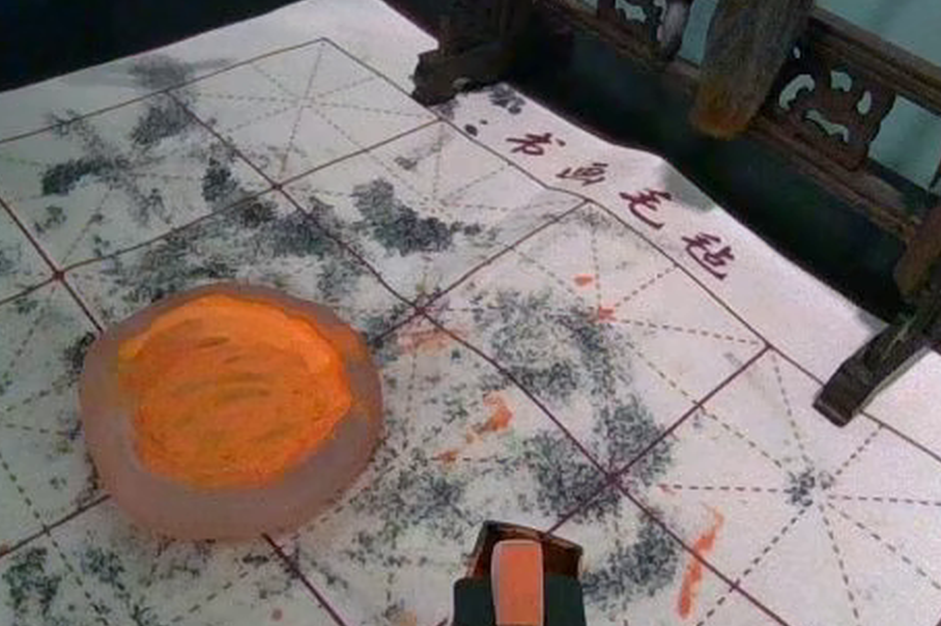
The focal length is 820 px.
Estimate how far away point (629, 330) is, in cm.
31.5
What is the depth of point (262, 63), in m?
0.433
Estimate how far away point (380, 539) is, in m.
0.249
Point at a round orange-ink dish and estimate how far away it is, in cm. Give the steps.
Position in the image: (231, 401)
Edges: (88, 440), (379, 382)
Apparent size = √((379 − 88)² + (440 − 382)²) = 297 px
Real size ≈ 9.2 cm
Depth = focal length × real size ÷ apparent size = 820 × 9.2 ÷ 297 = 25.4 cm
